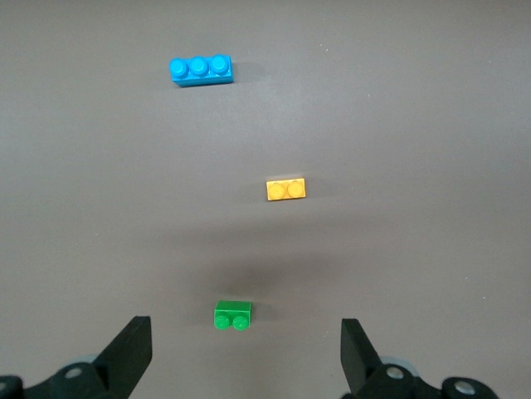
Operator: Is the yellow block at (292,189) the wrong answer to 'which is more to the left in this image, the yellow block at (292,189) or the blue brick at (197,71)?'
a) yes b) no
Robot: a
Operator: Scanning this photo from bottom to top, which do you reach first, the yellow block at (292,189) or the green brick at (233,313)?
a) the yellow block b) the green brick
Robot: b
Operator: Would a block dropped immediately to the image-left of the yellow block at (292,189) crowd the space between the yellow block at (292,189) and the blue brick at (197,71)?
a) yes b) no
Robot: a
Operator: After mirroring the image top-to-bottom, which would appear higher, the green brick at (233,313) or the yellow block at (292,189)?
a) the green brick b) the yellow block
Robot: a
